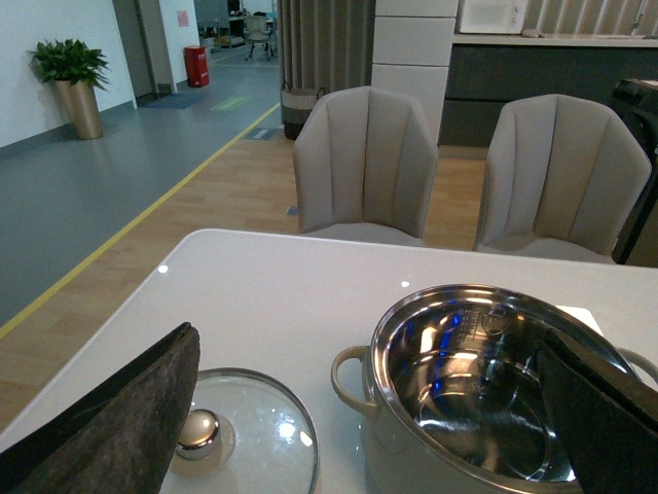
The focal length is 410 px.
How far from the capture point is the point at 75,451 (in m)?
0.060

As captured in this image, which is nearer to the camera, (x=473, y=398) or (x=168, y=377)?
(x=168, y=377)

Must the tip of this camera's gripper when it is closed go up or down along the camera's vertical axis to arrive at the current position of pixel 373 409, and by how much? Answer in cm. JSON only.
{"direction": "down", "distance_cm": 11.4}

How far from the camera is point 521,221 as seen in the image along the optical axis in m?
1.427

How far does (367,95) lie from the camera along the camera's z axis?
133.2 centimetres

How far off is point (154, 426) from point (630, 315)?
30.62 inches

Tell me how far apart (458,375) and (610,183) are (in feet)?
3.690

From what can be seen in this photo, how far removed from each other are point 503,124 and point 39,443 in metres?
1.417

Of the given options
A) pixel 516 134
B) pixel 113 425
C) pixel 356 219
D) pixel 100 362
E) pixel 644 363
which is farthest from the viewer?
pixel 356 219

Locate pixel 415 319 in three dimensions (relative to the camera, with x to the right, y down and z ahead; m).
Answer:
(0.094, 0.071, 0.443)

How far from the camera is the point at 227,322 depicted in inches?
25.41

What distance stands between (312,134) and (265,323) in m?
0.859

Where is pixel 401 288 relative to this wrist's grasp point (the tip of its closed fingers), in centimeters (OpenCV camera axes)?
(11.9, 4.0, 61.8)

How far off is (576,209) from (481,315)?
113.5cm

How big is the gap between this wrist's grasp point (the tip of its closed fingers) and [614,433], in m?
0.053

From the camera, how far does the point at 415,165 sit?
134.1 centimetres

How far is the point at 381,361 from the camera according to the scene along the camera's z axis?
38.6 centimetres

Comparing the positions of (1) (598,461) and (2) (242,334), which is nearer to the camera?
(1) (598,461)

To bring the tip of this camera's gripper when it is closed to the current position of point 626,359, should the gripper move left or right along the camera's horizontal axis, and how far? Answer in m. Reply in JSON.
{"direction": "right", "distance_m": 0.258}

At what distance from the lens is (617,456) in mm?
76

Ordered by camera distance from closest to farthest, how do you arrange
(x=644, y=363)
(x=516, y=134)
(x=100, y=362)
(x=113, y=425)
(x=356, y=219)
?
1. (x=113, y=425)
2. (x=644, y=363)
3. (x=100, y=362)
4. (x=516, y=134)
5. (x=356, y=219)

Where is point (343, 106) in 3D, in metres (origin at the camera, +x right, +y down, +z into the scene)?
(0.051, -0.478, 1.332)

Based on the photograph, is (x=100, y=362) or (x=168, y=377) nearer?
(x=168, y=377)

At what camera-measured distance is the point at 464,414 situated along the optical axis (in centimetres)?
44.9

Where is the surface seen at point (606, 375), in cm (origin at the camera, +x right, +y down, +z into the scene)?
(5.5, 2.4, 8.0)

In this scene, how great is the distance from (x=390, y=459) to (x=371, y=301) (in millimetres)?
354

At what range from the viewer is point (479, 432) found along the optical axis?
433 mm
